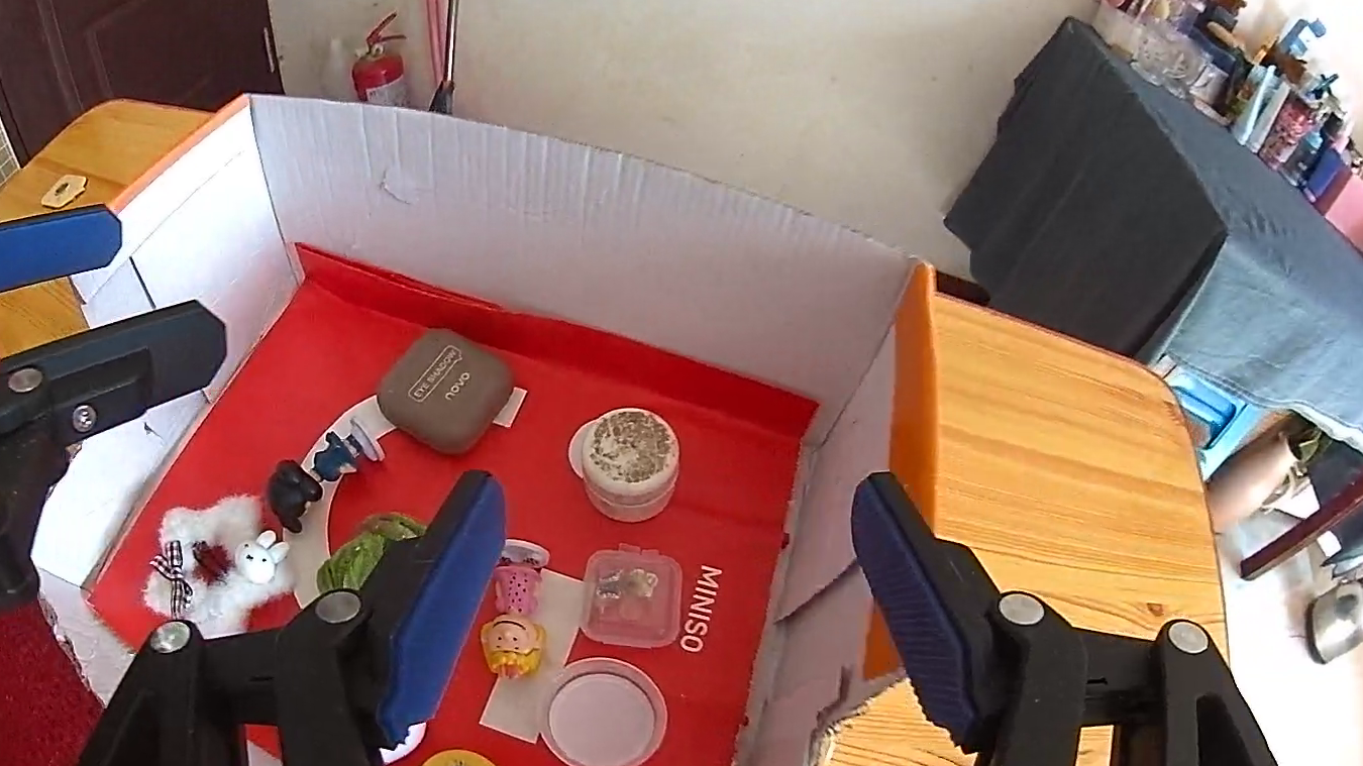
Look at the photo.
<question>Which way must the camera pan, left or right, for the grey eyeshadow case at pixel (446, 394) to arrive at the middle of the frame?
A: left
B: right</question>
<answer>A: left</answer>
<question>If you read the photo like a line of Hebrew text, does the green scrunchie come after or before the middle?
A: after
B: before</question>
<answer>A: after</answer>
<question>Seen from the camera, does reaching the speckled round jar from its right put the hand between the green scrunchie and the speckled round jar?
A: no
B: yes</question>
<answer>A: no</answer>
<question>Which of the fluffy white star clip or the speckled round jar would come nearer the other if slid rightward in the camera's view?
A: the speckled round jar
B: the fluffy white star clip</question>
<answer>B: the fluffy white star clip</answer>
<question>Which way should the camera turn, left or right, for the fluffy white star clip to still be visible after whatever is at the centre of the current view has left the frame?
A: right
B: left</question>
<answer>B: left</answer>
